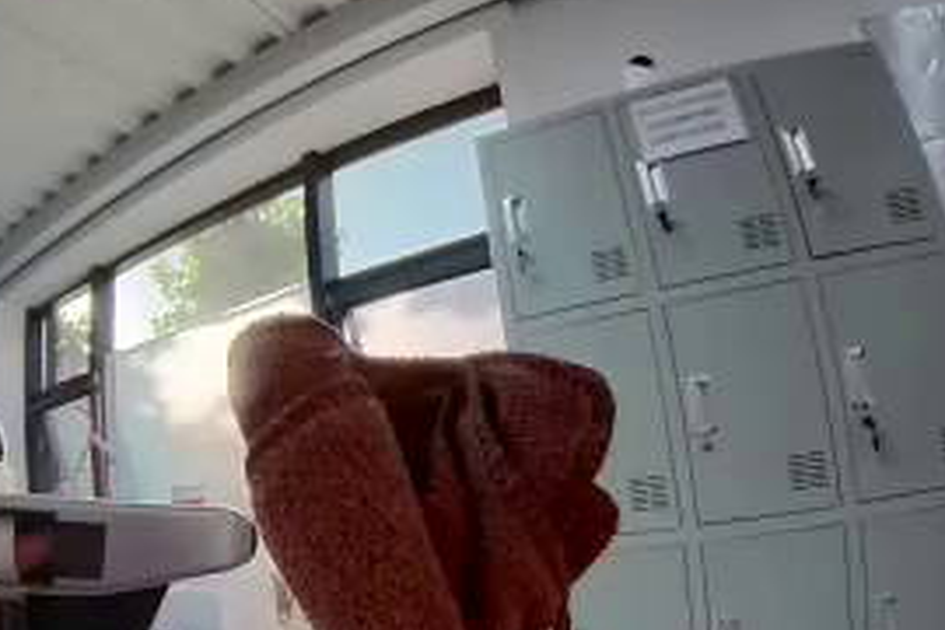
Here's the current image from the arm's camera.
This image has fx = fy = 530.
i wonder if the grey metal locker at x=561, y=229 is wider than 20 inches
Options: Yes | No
No
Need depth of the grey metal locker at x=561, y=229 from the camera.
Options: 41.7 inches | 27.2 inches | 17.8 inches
41.7 inches
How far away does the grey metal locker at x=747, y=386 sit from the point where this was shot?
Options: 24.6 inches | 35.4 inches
35.4 inches
